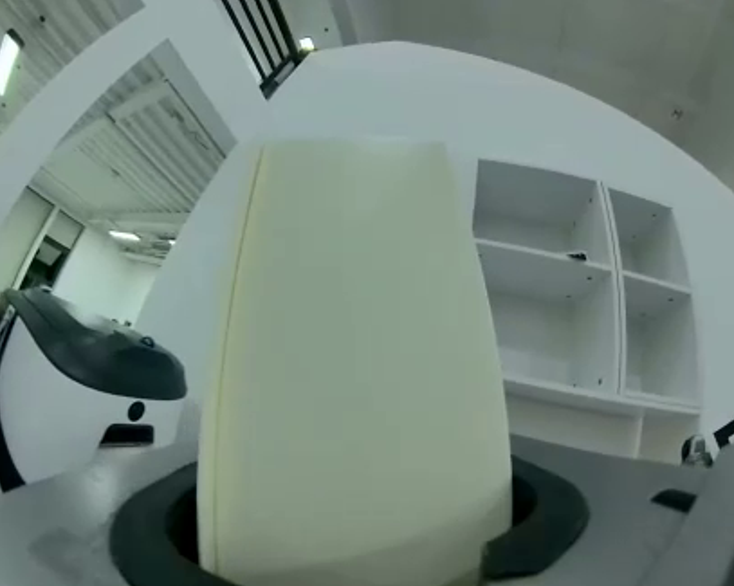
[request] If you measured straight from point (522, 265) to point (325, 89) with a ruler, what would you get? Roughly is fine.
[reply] 168 centimetres
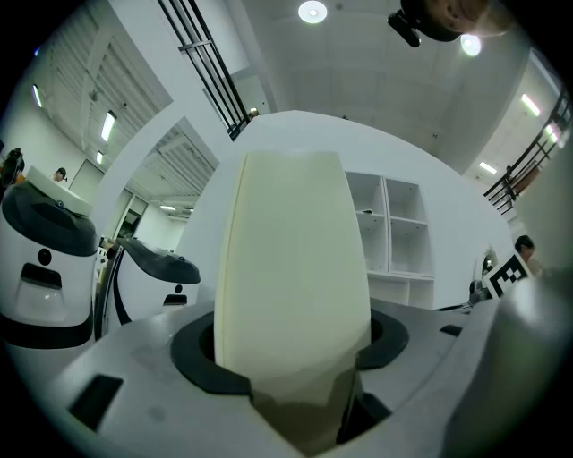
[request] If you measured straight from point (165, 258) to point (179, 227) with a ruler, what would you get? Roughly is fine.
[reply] 472 centimetres
